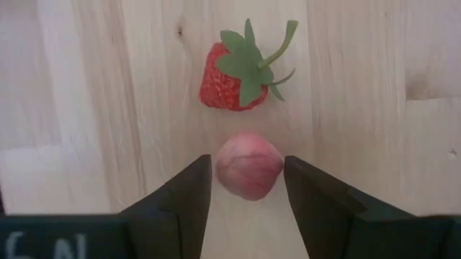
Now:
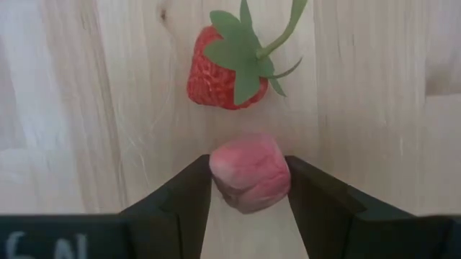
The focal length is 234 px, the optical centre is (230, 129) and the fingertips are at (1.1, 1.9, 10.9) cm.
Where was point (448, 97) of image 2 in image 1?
[427, 102]
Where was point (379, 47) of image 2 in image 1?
[365, 57]
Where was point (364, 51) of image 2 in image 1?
[352, 60]
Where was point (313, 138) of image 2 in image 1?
[309, 138]
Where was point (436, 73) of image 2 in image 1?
[415, 80]
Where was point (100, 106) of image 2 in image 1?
[125, 109]
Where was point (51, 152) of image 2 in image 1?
[82, 149]
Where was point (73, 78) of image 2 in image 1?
[102, 84]
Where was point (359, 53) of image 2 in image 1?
[347, 62]
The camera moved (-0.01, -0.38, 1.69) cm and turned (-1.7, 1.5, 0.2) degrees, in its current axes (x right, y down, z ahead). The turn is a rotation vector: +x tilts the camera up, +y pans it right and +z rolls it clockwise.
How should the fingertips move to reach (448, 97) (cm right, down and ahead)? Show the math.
Match in image 1: (427, 102)
Lens distortion: small
Corrected for the turn = (427, 102) rotated by (1.7, -1.5, -0.2) degrees = (417, 95)
Parallax in x = 417 - 448 = -31 px
Pixels from centre = 417 - 230 = 187 px
Depth = (focal length * move right - pixels from centre * move ahead) / parallax = (234 * (-0.01) - 187 * 1.69) / (-31) = (-2.34 - 316.03) / (-31) = -318.37 / (-31) = 10.3 cm
Right of the camera = (x - centre x) * depth / focal length = (448 - 230) * 10.3 / 234 = 9.6 cm
Down from the camera = (y - centre y) * depth / focal length = (97 - 129) * 10.3 / 234 = -1.4 cm
Offset = (right, down, depth) - fingertips = (9.6, -1.4, 10.3) - (1.1, 1.9, 10.9) = (8.5, -3.3, -0.6) cm
If I closed now, would that point be between the fingertips? no
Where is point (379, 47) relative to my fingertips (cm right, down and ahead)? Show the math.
Match in image 1: (365, 57)
Lens distortion: small
Corrected for the turn = (365, 57) rotated by (1.7, -1.5, -0.2) degrees = (358, 50)
Parallax in x = 358 - 379 = -21 px
Pixels from centre = 358 - 230 = 128 px
Depth = (focal length * move right - pixels from centre * move ahead) / parallax = (234 * (-0.01) - 128 * 1.69) / (-21) = (-2.34 - 216.32) / (-21) = -218.66 / (-21) = 10.4 cm
Right of the camera = (x - centre x) * depth / focal length = (379 - 230) * 10.4 / 234 = 6.6 cm
Down from the camera = (y - centre y) * depth / focal length = (47 - 129) * 10.4 / 234 = -3.6 cm
Offset = (right, down, depth) - fingertips = (6.6, -3.6, 10.4) - (1.1, 1.9, 10.9) = (5.5, -5.5, -0.5) cm
If I closed now, would that point be between the fingertips? no
